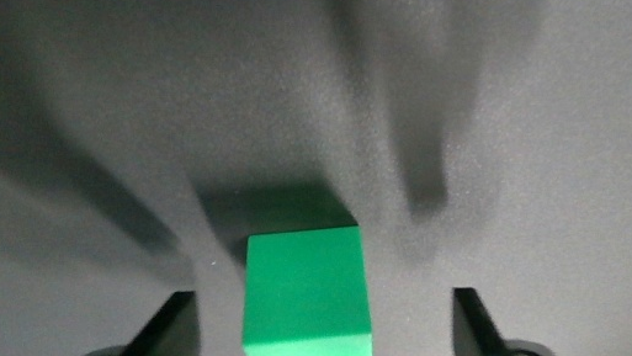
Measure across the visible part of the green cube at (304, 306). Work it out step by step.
True size ~ 3.4 cm
Edges: (244, 312), (368, 301)
Apparent size = sqrt((368 - 244)**2 + (312 - 301)**2) = 124 px
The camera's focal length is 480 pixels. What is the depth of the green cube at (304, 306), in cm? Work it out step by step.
Distance from the camera = focal length * true size / apparent size = 480 * 3.4 / 124 = 13.2 cm
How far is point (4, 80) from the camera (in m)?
0.098
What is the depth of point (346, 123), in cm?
11.7
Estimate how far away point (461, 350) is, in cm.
14.2
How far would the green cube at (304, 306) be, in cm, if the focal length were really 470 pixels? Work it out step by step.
Distance from the camera = focal length * true size / apparent size = 470 * 3.4 / 124 = 12.9 cm
